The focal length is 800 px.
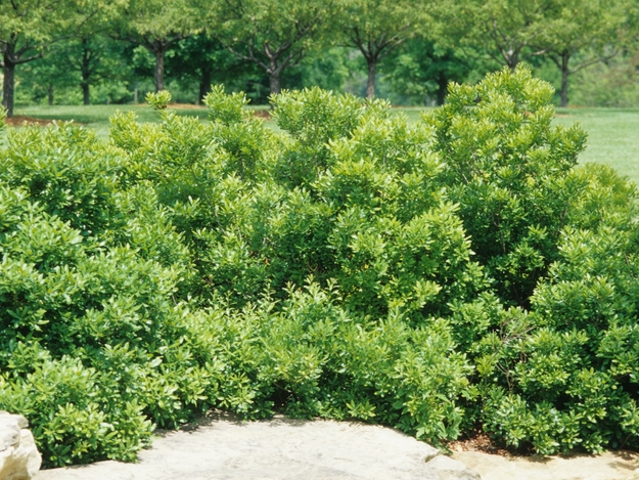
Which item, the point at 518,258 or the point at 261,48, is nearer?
the point at 518,258

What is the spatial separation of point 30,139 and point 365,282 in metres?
3.16

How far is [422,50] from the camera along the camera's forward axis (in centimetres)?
4845

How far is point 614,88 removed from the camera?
7084cm

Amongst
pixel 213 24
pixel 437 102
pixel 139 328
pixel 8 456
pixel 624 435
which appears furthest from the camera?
pixel 437 102

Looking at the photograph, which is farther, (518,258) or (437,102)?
(437,102)

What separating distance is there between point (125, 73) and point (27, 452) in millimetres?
48619

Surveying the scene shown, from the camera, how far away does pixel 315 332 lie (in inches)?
261

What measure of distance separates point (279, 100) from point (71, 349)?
11.0ft

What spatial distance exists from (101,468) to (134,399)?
0.63 metres

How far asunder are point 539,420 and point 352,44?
112ft

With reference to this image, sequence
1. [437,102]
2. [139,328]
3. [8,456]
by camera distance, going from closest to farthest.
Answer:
[8,456]
[139,328]
[437,102]

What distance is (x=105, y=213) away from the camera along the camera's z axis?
6532 millimetres

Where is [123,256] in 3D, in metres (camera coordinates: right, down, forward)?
(-1.53, 0.13, 6.26)

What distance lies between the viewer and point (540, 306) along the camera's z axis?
282 inches

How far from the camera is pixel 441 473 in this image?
5.69 meters

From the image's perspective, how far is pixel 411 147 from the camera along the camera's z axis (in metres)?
7.73

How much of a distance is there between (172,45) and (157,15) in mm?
10062

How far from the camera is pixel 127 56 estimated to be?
45902 mm

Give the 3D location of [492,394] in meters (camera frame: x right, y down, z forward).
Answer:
(1.51, 1.35, 6.97)

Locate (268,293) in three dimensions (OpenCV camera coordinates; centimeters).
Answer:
(-46, 48, 727)

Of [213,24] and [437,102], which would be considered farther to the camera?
[437,102]

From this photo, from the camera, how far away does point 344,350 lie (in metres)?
6.65
